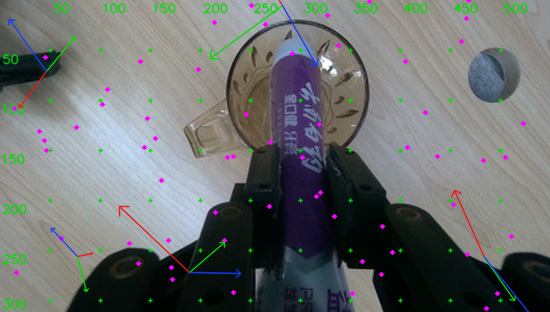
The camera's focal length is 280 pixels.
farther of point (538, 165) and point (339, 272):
point (538, 165)
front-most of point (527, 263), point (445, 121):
point (527, 263)
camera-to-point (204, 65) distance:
10 inches
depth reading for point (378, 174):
10 inches
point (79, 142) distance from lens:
10 inches
